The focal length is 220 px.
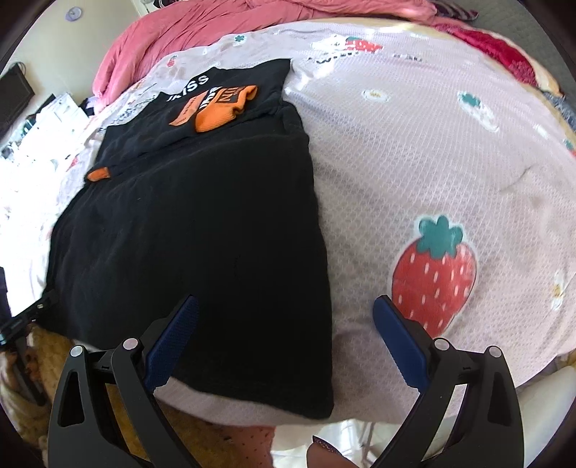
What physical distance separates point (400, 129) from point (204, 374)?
245 mm

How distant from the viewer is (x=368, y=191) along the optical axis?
0.443 feet

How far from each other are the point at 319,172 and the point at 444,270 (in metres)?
0.108

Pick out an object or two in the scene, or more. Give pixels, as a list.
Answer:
- pink quilt (223,21)

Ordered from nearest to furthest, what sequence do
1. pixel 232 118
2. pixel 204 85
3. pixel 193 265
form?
pixel 193 265, pixel 232 118, pixel 204 85

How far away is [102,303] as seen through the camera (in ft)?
0.482

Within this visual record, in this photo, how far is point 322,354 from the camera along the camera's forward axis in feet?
0.324

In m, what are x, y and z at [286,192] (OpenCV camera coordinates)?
(0.000, -0.028, 0.136)

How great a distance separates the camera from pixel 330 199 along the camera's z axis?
142mm

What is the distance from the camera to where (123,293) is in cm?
14.4

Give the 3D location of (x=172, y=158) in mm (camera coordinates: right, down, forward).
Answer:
(-125, -85, 208)

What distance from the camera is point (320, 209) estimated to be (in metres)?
0.141

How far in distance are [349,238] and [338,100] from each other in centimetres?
17.2

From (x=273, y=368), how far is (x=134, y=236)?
0.527 feet

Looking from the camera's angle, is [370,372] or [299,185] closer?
[370,372]

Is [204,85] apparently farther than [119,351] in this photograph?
Yes

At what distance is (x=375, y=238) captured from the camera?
0.122 metres

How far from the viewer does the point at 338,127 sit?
7.01 inches
